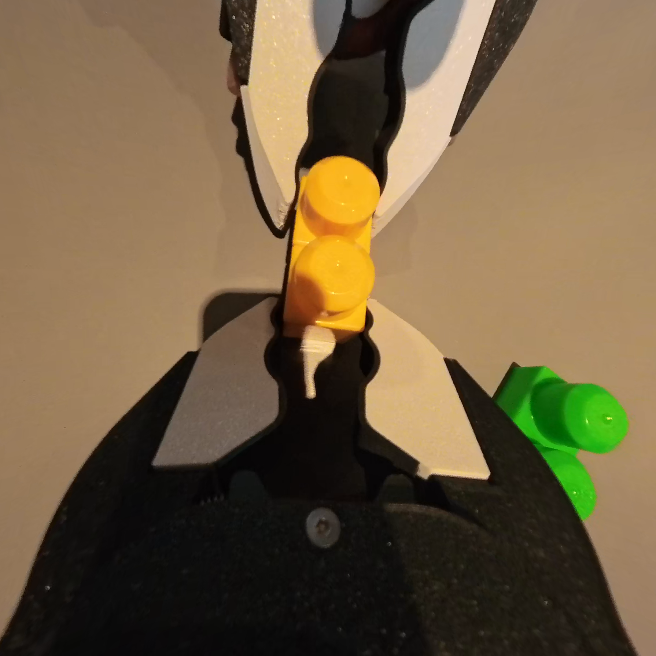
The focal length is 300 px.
how far away is the spot at (188,343) from the camera in this shot
Measure in centimetres.
=> ~13.9 cm.
i need the depth for the spot at (573,253)
Measure in centimetres.
=> ~18.0 cm.
Depth check: is the spot at (433,619) in front of the spot at (475,10) from the camera's point of view?
=> Yes.
